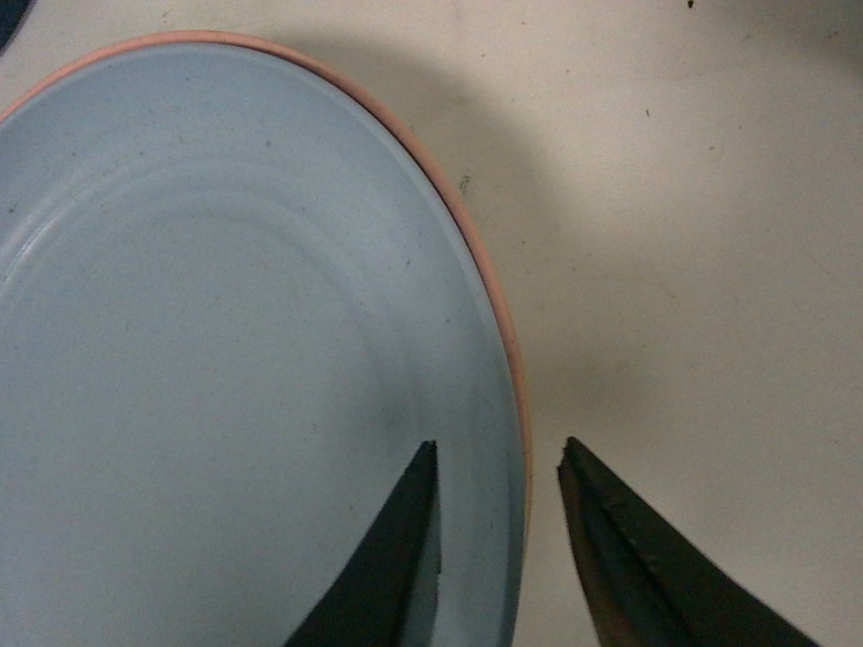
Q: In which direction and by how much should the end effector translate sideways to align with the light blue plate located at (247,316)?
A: 2.4 inches to the left.
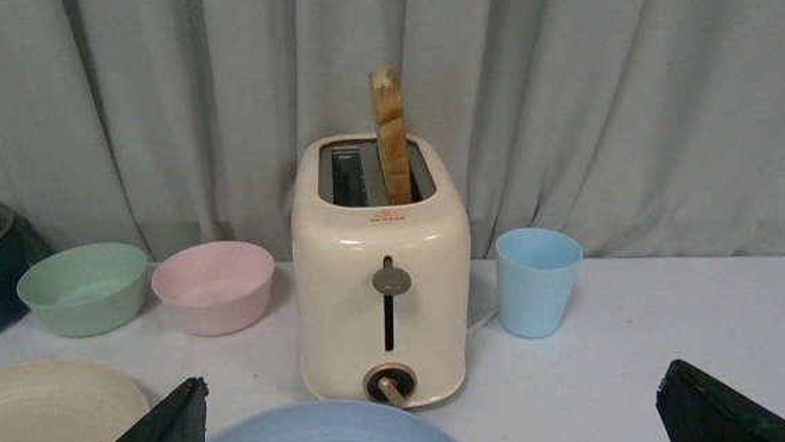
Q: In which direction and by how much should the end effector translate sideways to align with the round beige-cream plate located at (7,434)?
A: 11.1 inches to the left.
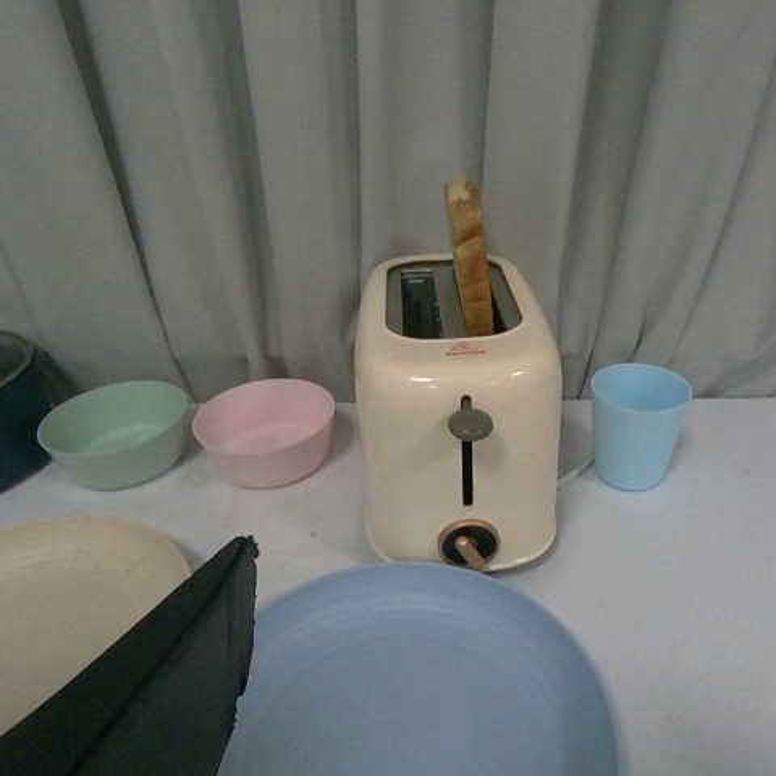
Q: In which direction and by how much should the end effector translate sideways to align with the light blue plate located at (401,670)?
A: 1.2 inches to the left.
